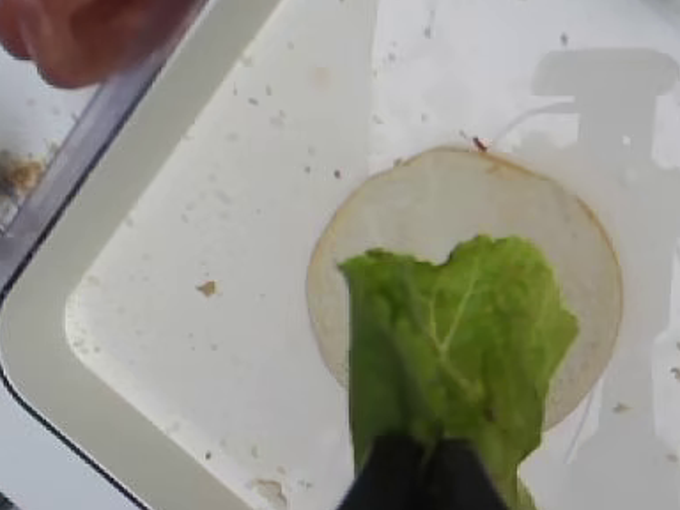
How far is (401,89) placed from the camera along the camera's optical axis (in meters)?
0.265

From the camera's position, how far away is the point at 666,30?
240 mm

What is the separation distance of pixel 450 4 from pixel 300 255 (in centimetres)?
9.2

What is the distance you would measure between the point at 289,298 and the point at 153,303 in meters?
0.049

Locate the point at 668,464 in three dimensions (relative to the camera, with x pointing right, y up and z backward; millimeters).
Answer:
(103, -66, -263)

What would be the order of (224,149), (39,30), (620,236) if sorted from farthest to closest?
(224,149) → (620,236) → (39,30)

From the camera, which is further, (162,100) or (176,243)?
(176,243)

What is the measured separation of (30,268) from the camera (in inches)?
11.41

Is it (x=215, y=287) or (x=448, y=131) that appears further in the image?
(x=215, y=287)

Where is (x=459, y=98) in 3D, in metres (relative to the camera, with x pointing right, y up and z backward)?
(0.036, 0.048, -0.260)

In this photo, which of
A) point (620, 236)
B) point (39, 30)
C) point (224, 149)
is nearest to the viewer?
point (39, 30)

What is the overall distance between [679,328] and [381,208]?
9.7cm

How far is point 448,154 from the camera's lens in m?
0.251

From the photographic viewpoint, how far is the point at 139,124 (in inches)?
10.76

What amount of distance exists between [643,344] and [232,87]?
0.152 meters

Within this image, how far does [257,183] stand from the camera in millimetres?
284

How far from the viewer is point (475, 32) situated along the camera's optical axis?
256mm

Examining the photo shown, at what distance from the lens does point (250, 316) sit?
294mm

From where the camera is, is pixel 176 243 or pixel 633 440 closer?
pixel 633 440

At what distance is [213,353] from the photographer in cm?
30.1

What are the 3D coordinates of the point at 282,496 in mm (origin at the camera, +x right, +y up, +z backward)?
(-20, -84, -305)

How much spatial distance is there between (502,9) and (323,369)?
128 millimetres

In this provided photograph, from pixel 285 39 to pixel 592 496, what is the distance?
175 millimetres
